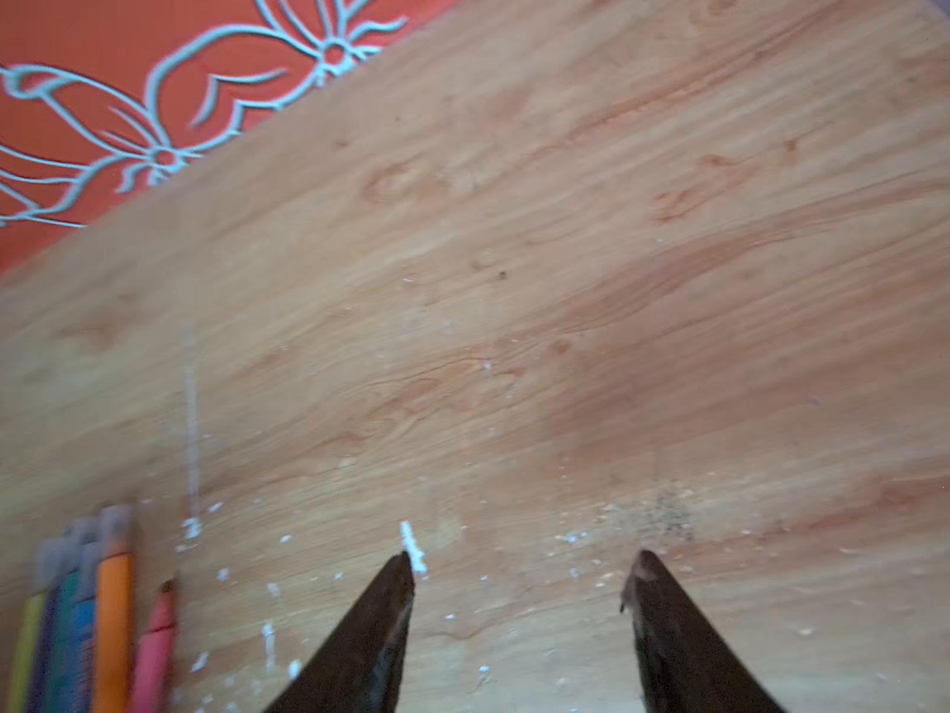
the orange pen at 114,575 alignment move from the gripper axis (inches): 10.8 to the left, 6.5 down
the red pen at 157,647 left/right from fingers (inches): 9.0 to the left
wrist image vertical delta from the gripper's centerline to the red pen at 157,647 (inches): 7.4 down
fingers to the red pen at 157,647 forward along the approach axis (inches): 3.4
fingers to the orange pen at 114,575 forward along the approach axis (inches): 4.6
